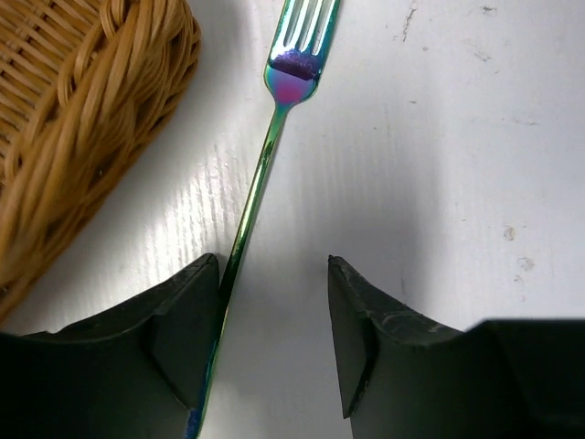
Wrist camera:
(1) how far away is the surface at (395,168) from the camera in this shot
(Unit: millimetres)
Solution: 154mm
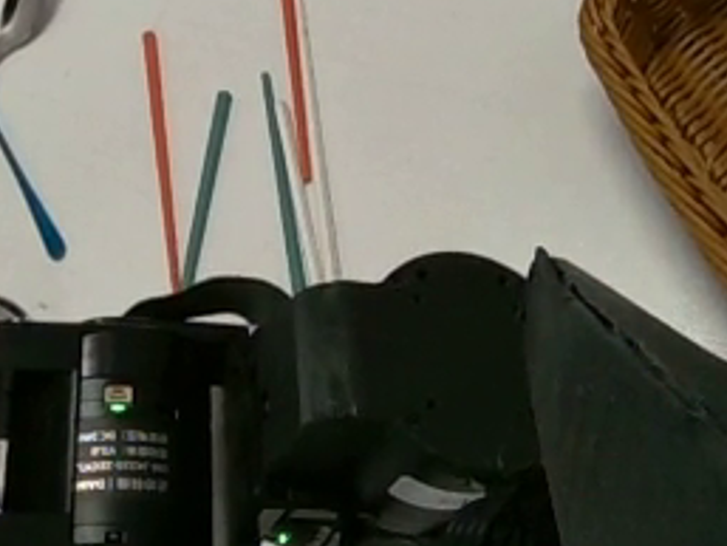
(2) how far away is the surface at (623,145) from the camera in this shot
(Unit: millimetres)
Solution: 525mm
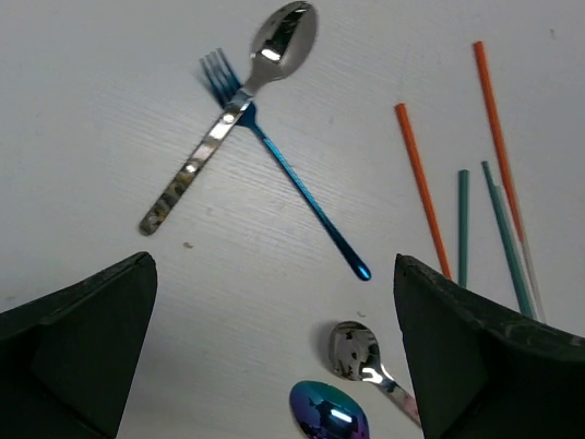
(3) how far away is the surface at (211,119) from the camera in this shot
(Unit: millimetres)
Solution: 326mm
